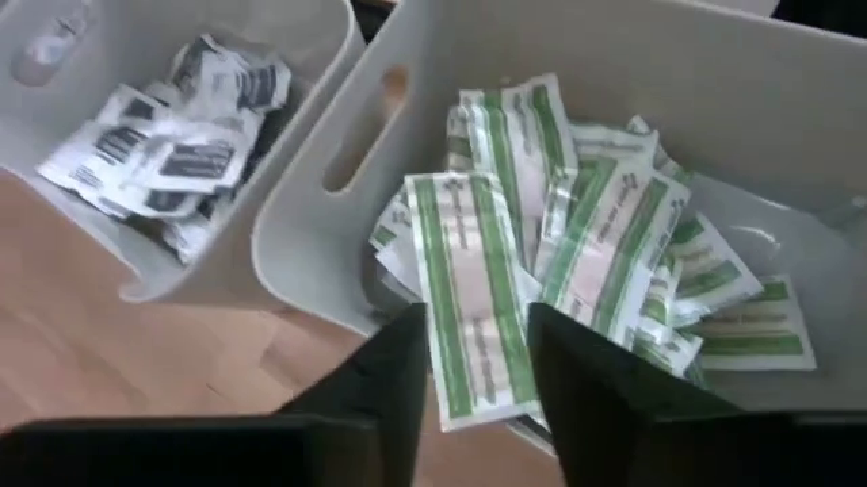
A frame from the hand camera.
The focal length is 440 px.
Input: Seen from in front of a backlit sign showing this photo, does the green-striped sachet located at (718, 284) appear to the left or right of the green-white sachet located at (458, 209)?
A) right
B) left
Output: A
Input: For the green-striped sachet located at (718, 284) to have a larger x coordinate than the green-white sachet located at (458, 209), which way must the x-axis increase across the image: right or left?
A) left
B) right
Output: B
